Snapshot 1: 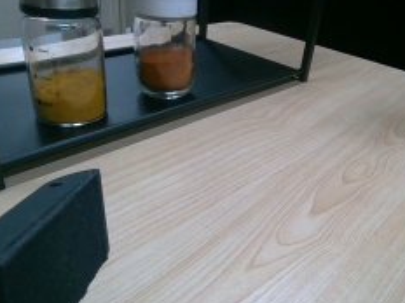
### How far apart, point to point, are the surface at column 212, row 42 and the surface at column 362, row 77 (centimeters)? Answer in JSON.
{"value_cm": 25}

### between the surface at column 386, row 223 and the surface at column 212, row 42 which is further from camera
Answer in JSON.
{"value": "surface at column 212, row 42"}

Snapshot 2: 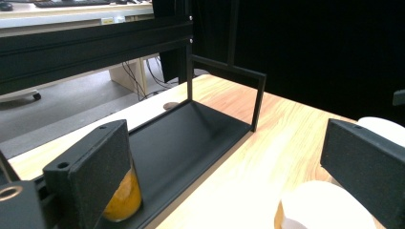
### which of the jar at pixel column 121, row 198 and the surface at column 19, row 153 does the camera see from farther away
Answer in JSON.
{"value": "surface at column 19, row 153"}

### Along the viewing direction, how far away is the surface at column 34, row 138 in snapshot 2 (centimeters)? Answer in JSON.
{"value_cm": 139}

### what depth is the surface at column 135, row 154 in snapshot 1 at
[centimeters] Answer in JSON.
{"value_cm": 33}

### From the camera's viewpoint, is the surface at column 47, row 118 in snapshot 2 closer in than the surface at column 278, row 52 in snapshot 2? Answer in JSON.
{"value": false}

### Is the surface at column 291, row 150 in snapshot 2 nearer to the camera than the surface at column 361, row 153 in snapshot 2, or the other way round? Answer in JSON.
{"value": "surface at column 361, row 153 in snapshot 2"}

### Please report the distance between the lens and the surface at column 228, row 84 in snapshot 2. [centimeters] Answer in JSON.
{"value_cm": 72}

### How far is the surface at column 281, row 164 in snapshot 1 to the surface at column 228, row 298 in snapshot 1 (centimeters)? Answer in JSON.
{"value_cm": 16}

